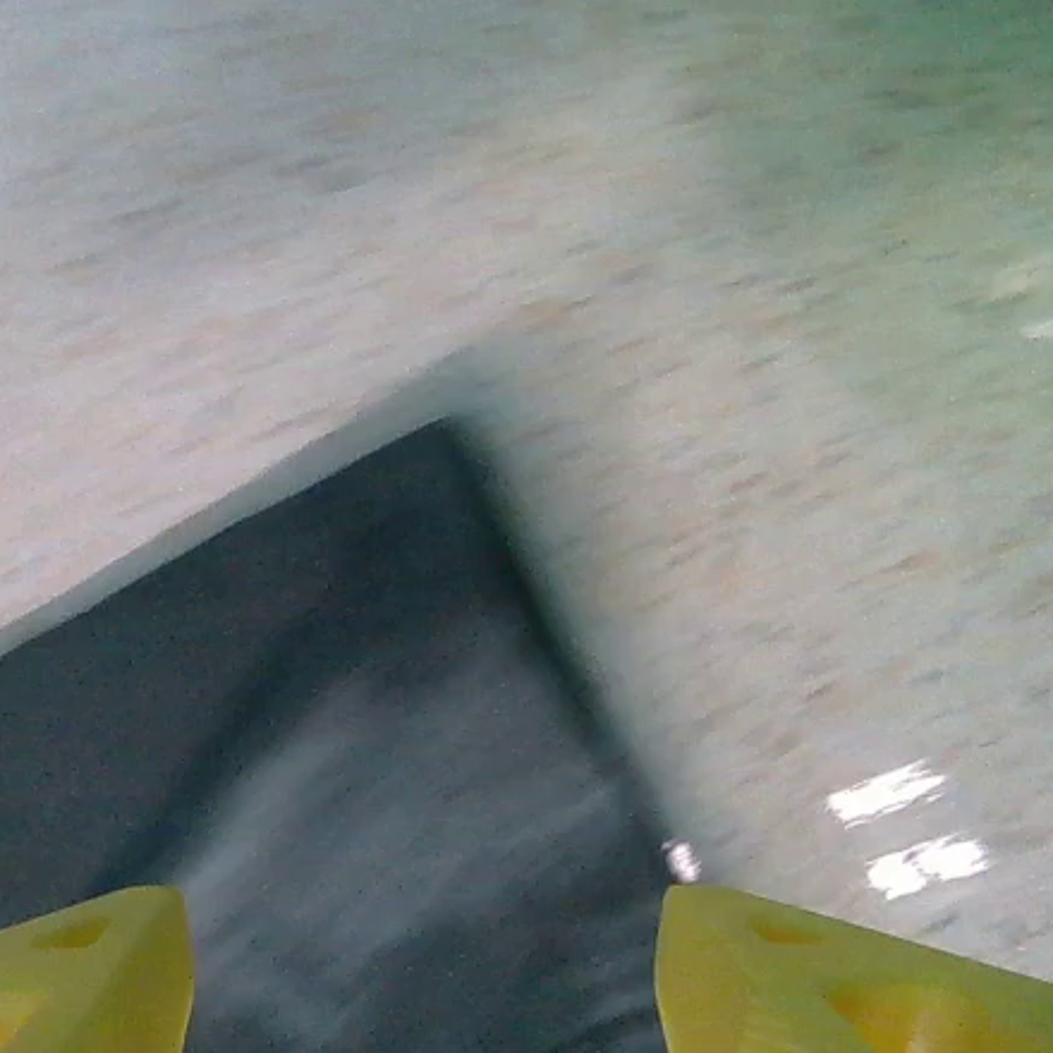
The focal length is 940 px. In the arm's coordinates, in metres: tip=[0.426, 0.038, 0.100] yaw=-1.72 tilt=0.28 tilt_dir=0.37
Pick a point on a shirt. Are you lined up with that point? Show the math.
Shirt: at (357, 719)
Where the gripper would land: (484, 663)
Error right in the image ≈ -0.026 m
Error up in the image ≈ -0.012 m
Image right, in the arm's axes = (cos(yaw), sin(yaw)) = (cos(-1.72), sin(-1.72)) = (-0.149, -0.989)
Image up, in the arm's axes = (-sin(yaw), cos(yaw)) = (0.989, -0.149)
Move = error right × image right + error up × image up = -0.026 × (-0.149, -0.989) + (-0.012) × (0.989, -0.149) = (-0.008, 0.028) m
Goal = tip + move = (0.426, 0.038) + (-0.008, 0.028) = (0.418, 0.066) m
Distance to move = √((-0.008)² + 0.028²) = 0.029 m
Lined up (within 0.02 m)? 0.029 ≥ 0.02, so no
